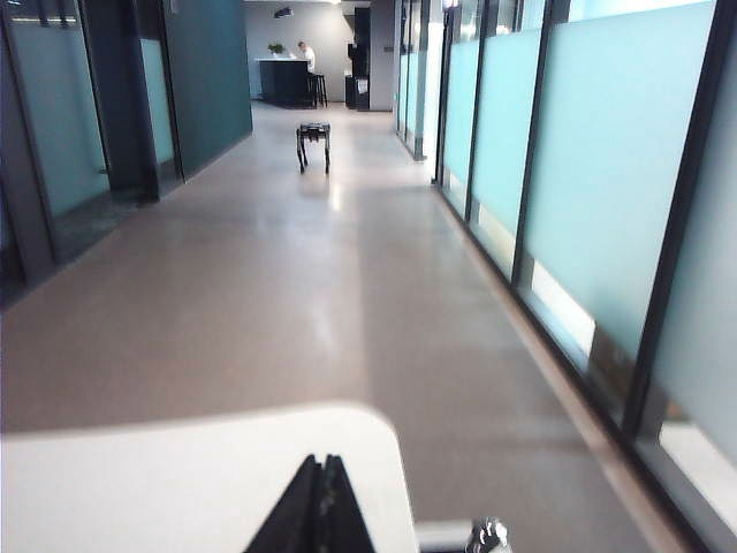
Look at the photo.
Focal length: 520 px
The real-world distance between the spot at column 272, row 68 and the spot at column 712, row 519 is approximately 6.06 meters.
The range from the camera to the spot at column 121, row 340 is 1.92 meters.
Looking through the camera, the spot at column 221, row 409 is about 1.55 meters away.
